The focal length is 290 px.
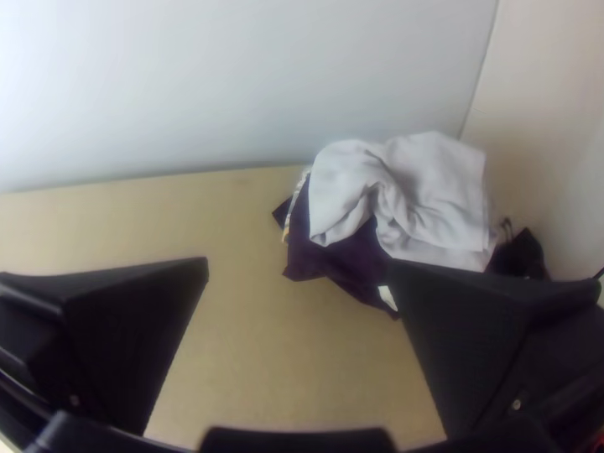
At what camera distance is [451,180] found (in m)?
0.31

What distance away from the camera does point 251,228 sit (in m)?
0.48

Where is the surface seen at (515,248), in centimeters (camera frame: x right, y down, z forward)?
(121.5, 16.7, 131.7)

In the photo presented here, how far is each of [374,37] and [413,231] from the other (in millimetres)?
423

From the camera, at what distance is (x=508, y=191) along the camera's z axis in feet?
3.25

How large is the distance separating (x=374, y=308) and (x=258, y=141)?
448mm

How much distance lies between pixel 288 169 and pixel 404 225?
32.5 cm

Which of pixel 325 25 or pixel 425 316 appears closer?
pixel 425 316

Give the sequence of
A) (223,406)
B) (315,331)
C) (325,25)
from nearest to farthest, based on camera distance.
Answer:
(223,406) → (315,331) → (325,25)

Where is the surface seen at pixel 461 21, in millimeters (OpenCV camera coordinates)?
(370, -451, 454)

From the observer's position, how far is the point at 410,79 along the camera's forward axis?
0.57 metres

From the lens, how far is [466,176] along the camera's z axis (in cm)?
31.4

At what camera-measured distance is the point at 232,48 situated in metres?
0.46

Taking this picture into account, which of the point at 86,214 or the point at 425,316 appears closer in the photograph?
the point at 425,316

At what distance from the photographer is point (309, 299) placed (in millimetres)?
410

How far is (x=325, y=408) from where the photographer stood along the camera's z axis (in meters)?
0.31

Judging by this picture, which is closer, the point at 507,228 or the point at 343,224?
the point at 343,224

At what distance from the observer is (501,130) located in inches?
28.32

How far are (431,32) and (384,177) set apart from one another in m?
0.45

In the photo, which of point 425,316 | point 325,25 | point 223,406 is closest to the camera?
point 425,316

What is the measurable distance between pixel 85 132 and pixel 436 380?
76.0 cm

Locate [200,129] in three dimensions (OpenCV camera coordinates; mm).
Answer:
(-228, -211, 586)

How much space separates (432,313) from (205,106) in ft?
1.95
